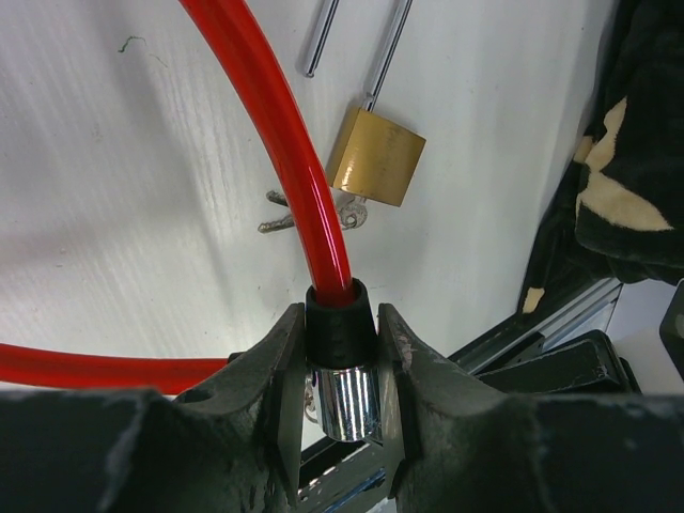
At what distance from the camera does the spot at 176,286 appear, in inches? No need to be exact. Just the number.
8
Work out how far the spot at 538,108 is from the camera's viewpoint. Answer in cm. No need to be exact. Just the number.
33
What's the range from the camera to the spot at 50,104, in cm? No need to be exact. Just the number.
15
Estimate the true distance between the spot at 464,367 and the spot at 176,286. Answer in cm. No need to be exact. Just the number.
32
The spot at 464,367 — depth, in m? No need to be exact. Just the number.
0.44
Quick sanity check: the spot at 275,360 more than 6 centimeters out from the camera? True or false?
True
